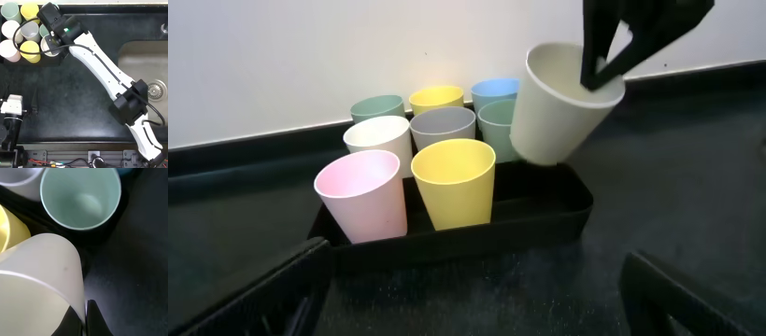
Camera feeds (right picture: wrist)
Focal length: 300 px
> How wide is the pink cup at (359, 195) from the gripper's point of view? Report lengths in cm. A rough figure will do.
Best guess: 7cm.
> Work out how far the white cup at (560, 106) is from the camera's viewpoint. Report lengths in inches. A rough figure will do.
Looks like 8in.
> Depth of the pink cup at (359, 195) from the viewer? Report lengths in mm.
The depth is 236mm.
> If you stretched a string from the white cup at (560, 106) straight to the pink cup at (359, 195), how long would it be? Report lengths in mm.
About 163mm.
